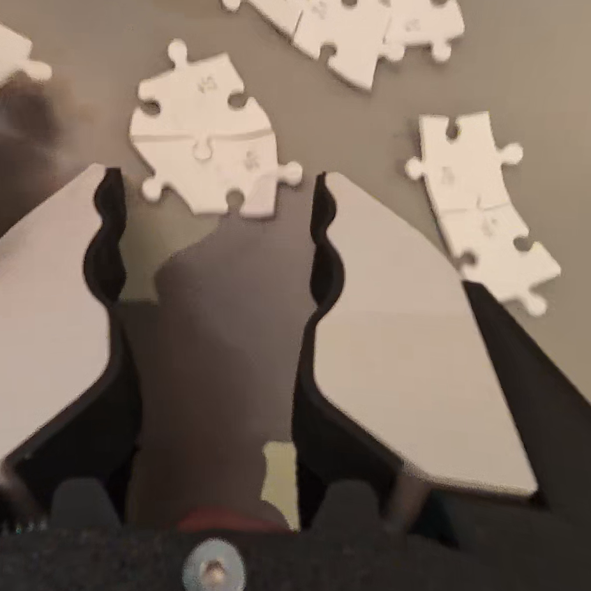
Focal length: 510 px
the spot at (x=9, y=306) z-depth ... 79 mm.
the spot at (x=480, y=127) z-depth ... 163 mm.
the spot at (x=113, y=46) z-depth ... 134 mm.
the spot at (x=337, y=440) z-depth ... 75 mm.
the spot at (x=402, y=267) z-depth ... 99 mm.
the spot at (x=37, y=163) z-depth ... 129 mm.
